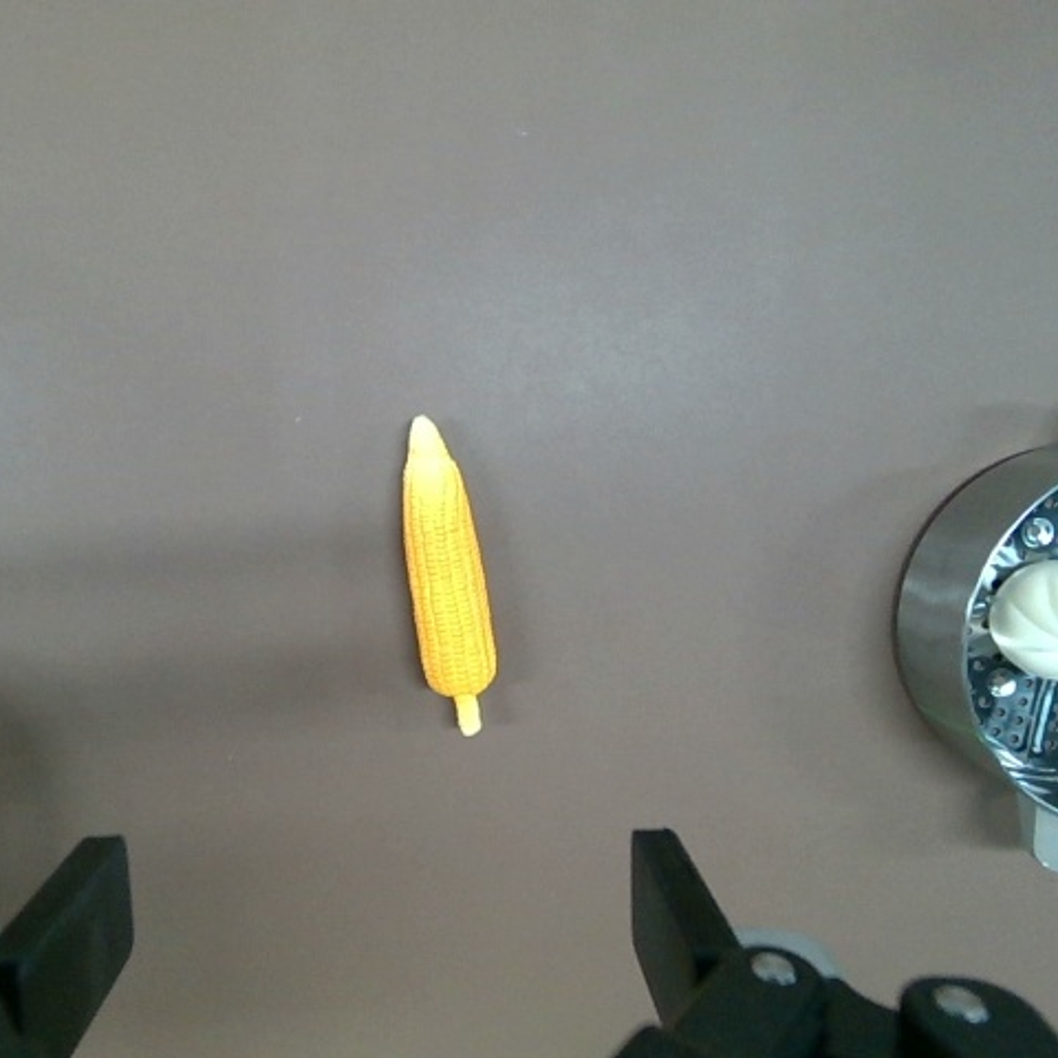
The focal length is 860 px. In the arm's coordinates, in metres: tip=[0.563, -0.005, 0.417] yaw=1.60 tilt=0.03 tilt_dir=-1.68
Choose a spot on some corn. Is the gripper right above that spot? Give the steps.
Corn: pixel (441, 556)
Going straight down, the gripper lands at: (434, 559)
Gap right in the image: about 0.005 m
Gap up in the image: about 0.002 m
Image right, in the arm's axes = (cos(yaw), sin(yaw)) = (cos(1.60), sin(1.60)) = (-0.029, 1.000)
Image up, in the arm's axes = (-sin(yaw), cos(yaw)) = (-1.000, -0.029)
Move = gap right * image right + gap up * image up = 0.005 * (-0.029, 1.000) + 0.002 * (-1.000, -0.029) = (-0.002, 0.005) m
New position = tip + move = (0.563, -0.005) + (-0.002, 0.005) = (0.561, 0.000) m
Length of the move = sqrt((-0.002)^2 + 0.005^2) = 0.005 m
Lined up (within 0.02 m)? 0.005 < 0.02, so yes
